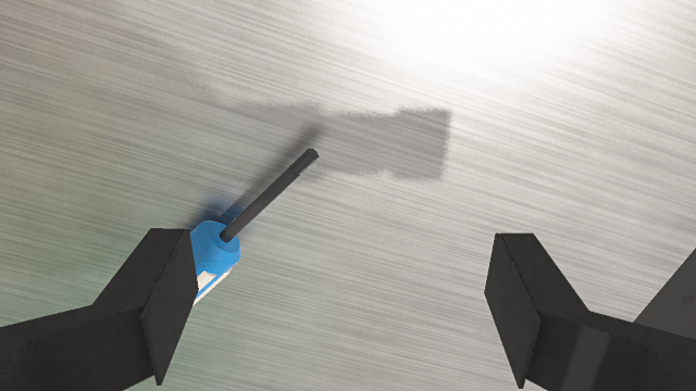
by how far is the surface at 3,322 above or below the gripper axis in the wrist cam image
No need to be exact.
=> 9 cm down
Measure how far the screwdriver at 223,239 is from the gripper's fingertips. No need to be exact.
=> 9 cm
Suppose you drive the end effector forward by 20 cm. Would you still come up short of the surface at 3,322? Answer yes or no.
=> no
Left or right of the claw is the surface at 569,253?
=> right
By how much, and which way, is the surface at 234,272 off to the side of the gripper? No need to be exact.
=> 5 cm left
